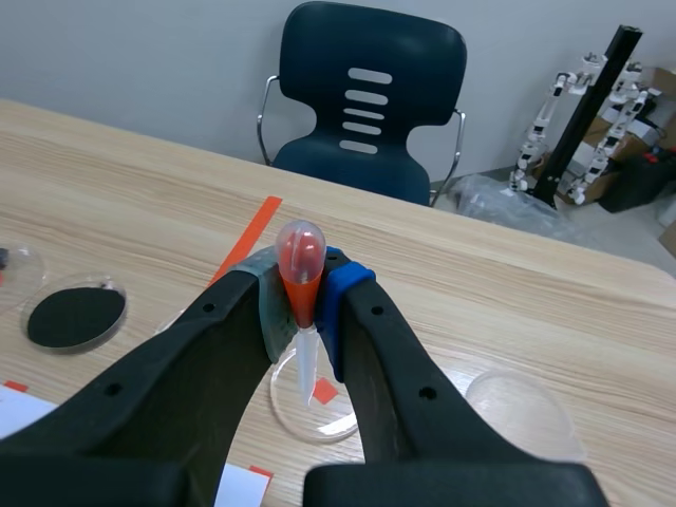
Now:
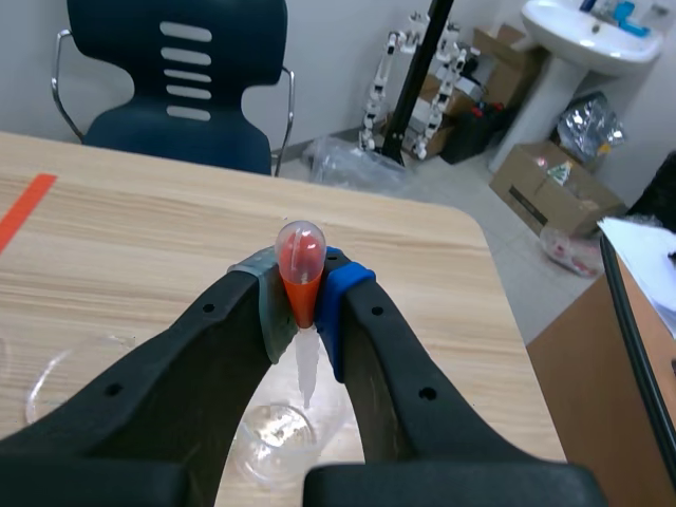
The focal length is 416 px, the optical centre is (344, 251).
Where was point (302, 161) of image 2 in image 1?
[449, 197]
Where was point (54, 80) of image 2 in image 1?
[260, 116]
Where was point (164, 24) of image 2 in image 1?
[352, 70]
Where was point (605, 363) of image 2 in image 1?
out of view
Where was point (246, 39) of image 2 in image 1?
[424, 83]
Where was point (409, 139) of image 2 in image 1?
[565, 183]
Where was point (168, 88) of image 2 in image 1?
[344, 124]
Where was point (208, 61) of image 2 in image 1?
[385, 102]
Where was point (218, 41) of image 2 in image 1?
[396, 84]
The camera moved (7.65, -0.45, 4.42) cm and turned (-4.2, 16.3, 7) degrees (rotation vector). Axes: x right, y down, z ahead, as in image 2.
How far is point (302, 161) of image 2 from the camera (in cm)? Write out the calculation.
Same point in image 1: (449, 197)
Lens distortion: small
With the camera's turn undone = (449, 197) rotated by (4.2, -16.3, -7) degrees = (320, 162)
Shift in x = 320 - 302 = 18 px
Pixels from centre = 320 - 344 = -24 px
Depth = (focal length · move right - pixels from centre · move ahead) / shift = (416 · 7.65 - (-24) · 4.42) / 18 = (3182.4 - (-106.08)) / 18 = 3288.48 / 18 = 182.7 cm
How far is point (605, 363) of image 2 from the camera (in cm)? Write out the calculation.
Same point in image 1: out of view, so can't triangulate
Estimated depth ≈ 66.0 cm
